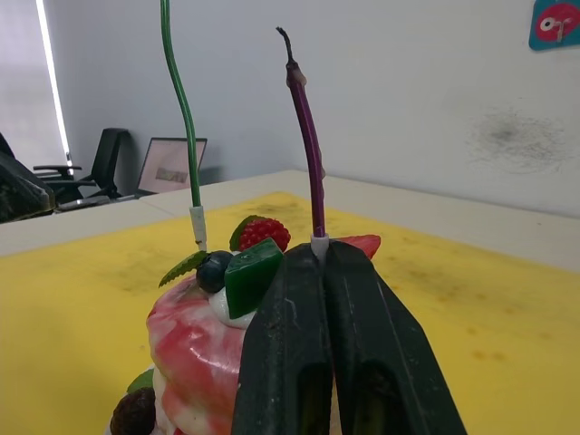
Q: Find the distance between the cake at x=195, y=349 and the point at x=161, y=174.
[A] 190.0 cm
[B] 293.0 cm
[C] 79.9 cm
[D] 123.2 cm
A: [D]
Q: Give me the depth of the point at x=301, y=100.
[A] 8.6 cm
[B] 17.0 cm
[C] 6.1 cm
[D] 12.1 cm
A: [A]
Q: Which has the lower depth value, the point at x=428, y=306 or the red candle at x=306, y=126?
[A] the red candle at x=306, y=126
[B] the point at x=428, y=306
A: [A]
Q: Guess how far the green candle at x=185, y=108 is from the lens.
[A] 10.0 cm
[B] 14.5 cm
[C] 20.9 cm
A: [B]
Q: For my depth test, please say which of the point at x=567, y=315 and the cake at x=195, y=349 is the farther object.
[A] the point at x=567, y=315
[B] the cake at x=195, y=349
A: [A]
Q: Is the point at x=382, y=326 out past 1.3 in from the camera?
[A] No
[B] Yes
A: [B]
